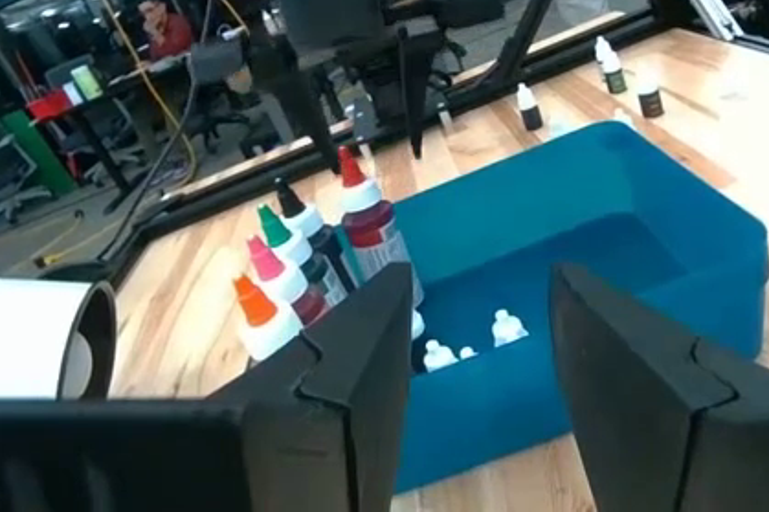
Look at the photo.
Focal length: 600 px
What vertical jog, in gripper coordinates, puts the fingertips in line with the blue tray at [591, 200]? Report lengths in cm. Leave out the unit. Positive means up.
-9.9
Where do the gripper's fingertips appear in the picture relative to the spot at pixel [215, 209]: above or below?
below
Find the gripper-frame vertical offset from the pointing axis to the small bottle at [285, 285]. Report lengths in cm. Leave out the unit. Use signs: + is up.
-9.5
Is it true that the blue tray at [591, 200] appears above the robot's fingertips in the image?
yes
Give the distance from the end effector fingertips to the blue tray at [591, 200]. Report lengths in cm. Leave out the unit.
33.4
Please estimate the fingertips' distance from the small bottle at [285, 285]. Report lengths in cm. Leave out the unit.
21.4
